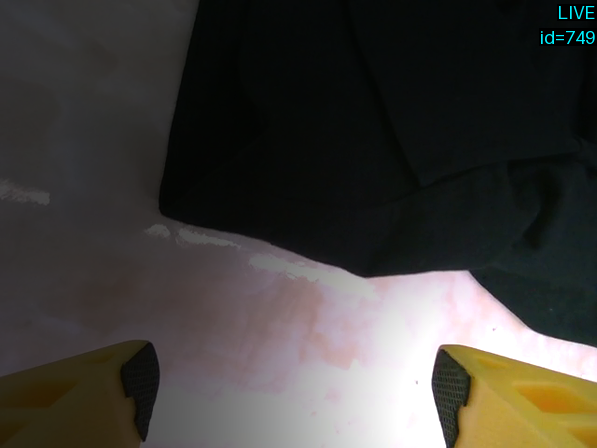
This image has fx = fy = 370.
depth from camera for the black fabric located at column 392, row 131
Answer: 177 mm
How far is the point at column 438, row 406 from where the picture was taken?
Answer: 92 mm
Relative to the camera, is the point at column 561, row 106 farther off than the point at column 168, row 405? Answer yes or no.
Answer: Yes
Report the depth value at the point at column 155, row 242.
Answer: 140 mm
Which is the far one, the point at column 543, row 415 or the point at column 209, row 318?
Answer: The point at column 209, row 318
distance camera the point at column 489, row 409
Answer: 69 mm
